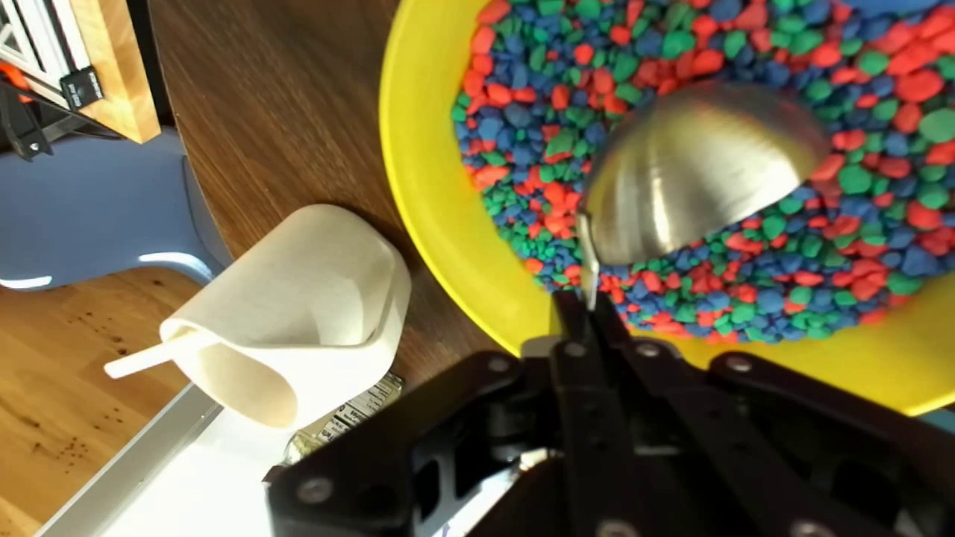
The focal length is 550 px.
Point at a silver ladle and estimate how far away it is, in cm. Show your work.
Position in the image: (701, 168)
Opposite edges: (641, 106), (715, 233)
Apparent size = sqrt((715 - 641)^2 + (233 - 106)^2) = 147 px
Physical size ≈ 3.5 cm
Distance from the camera = focal length * physical size / apparent size = 550 * 3.5 / 147 = 13.1 cm
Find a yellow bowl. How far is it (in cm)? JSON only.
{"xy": [433, 195], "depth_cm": 19.1}
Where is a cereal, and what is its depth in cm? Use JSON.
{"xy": [522, 142], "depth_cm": 18.2}
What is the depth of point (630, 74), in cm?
15.8
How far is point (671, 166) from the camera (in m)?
0.129
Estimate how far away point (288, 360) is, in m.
0.238
